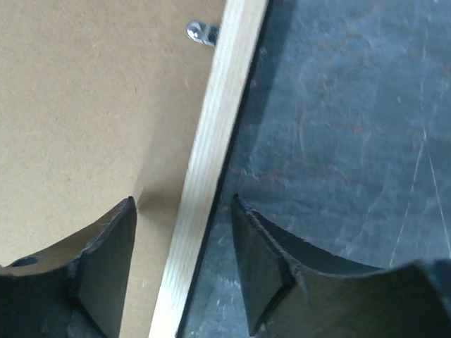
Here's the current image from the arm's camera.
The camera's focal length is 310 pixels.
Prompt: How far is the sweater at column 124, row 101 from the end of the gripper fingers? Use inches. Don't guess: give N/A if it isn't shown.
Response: N/A

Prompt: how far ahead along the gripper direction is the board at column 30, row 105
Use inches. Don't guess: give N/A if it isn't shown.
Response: Around 2.2 inches.

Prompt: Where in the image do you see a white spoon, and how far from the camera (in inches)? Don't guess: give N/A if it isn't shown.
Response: N/A

